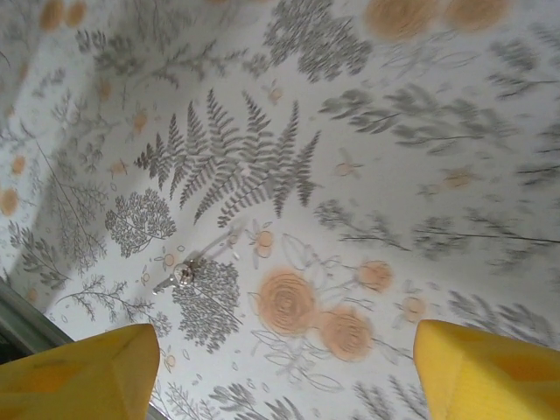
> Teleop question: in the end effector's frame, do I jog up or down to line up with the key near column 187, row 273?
down
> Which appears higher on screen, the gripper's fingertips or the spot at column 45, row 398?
the gripper's fingertips
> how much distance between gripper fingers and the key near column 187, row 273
approx 16.9 cm
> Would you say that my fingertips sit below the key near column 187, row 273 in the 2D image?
yes
